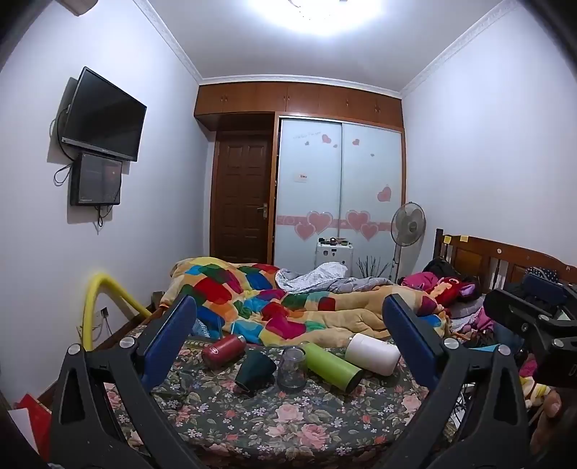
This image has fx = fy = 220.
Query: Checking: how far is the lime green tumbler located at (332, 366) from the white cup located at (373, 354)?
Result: 0.11 meters
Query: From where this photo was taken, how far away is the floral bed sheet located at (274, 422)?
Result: 0.32 meters
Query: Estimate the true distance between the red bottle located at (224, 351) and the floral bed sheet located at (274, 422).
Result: 0.23 meters
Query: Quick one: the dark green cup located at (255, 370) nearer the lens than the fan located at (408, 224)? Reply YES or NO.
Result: YES
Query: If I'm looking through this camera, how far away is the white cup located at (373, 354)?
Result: 0.45 meters
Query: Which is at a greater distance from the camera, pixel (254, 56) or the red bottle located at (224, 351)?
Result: pixel (254, 56)
